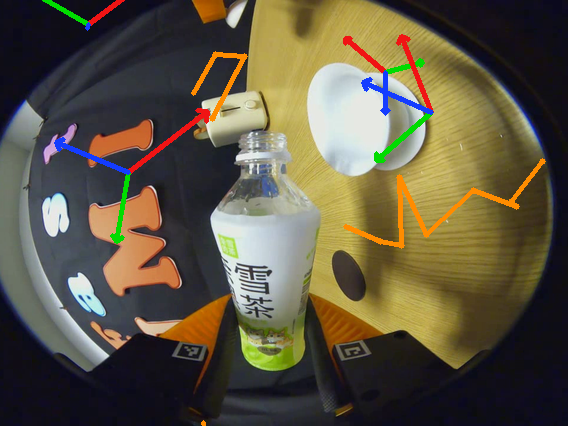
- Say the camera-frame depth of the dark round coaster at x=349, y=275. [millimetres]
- About 241 millimetres.
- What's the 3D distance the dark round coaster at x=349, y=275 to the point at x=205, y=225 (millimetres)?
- About 412 millimetres.
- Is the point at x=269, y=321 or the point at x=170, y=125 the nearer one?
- The point at x=269, y=321.
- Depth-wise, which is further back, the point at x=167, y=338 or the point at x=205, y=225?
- The point at x=205, y=225.
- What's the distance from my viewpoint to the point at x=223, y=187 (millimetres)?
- About 537 millimetres.
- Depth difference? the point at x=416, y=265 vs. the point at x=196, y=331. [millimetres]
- About 52 millimetres.
